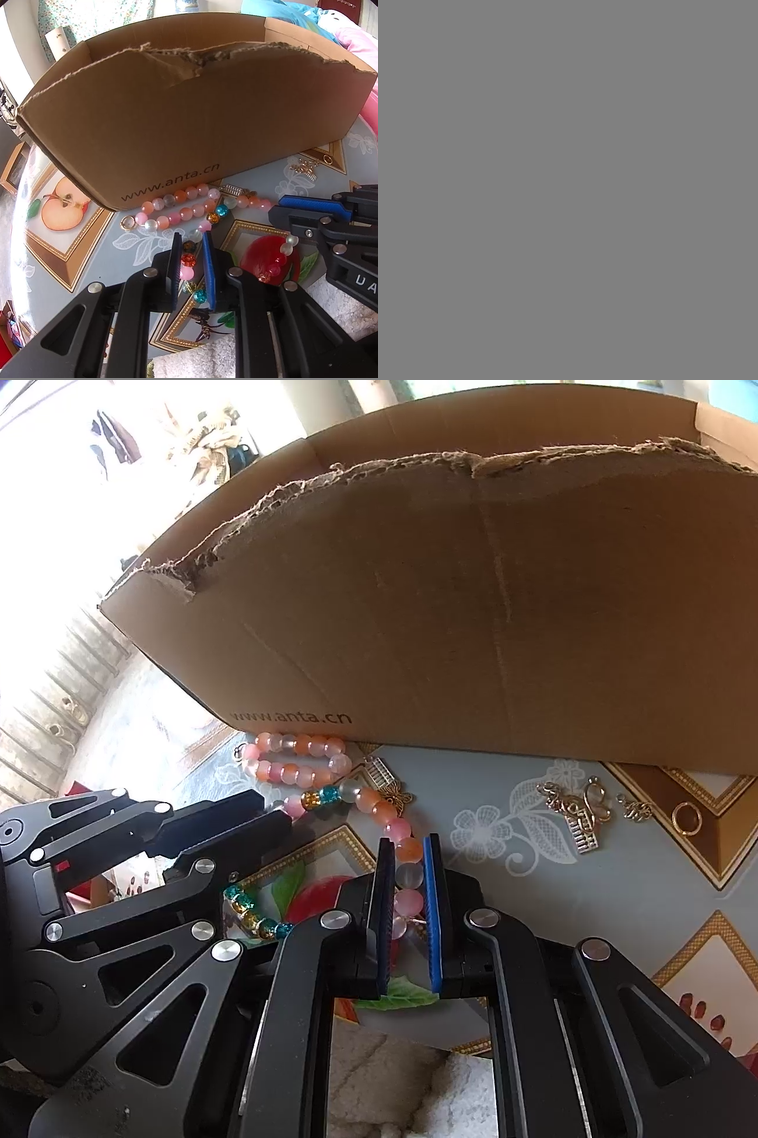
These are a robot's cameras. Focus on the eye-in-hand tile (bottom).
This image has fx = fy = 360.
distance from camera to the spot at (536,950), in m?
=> 0.062 meters
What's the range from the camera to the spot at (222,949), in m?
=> 0.067 meters
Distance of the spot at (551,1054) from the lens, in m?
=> 0.037 meters
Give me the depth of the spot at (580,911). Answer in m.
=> 0.108 meters
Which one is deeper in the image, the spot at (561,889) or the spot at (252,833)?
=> The spot at (252,833)
